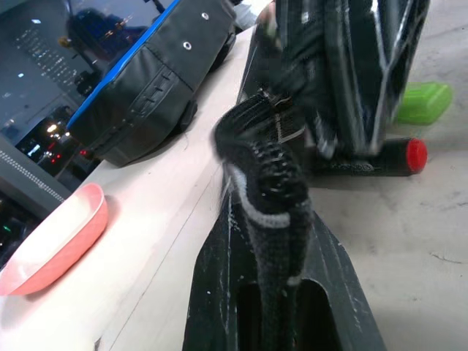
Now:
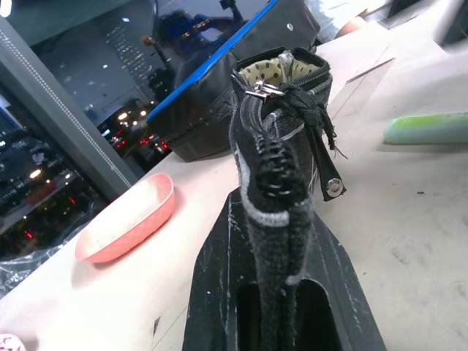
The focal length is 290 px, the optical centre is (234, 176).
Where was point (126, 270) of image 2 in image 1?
[62, 295]
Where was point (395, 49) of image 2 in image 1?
hidden
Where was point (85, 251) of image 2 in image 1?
[12, 284]
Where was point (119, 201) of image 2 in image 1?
[48, 221]
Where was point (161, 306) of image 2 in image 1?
[99, 326]
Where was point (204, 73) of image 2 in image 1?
[118, 72]
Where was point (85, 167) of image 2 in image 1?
[9, 191]
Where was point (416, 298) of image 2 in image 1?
hidden
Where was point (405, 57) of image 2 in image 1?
hidden
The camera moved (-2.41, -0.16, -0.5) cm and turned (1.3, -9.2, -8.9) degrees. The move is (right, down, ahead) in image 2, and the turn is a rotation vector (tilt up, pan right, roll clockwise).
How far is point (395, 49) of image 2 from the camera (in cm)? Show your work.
Same point in image 1: hidden, so can't triangulate
Estimated depth ≈ 42.1 cm
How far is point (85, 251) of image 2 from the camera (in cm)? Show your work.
Same point in image 1: (12, 284)
Lens distortion: small
With the camera's turn undone = (12, 284) rotated by (-1.3, 9.2, 8.9) degrees = (64, 251)
Parallax in x = 64 - 85 = -21 px
Pixels from centre = 64 - 234 = -170 px
Depth = (focal length · move right - pixels from centre · move ahead) / parallax = (290 · (-2.41) - (-170) · (-0.5)) / (-21) = (-698.9 - 85) / (-21) = -783.9 / (-21) = 37.3 cm
